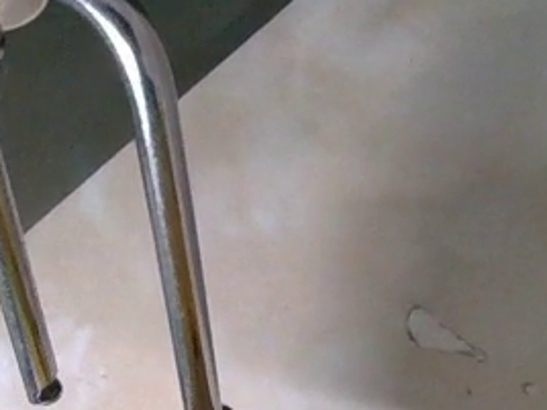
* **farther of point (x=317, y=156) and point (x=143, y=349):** point (x=143, y=349)
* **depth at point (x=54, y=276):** 6 inches
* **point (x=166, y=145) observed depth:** 3 inches
